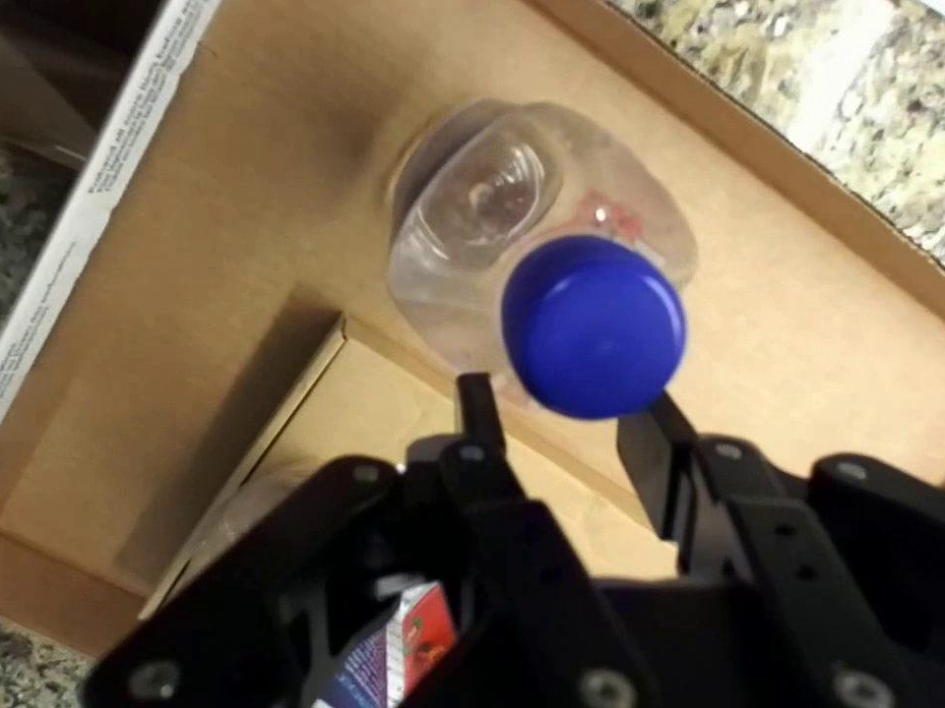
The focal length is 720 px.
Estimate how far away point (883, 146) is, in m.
0.296
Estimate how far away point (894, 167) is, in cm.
29.9
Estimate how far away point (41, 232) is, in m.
0.288
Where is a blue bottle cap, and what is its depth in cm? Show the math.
Position in the image: (592, 303)
Edges: (506, 287), (674, 371)
Span in the image = sqrt((674 - 506)**2 + (371 - 287)**2) = 188 px
Real span ~ 3.2 cm
Depth = focal length * real span / span in the image = 720 * 3.2 / 188 = 12.3 cm
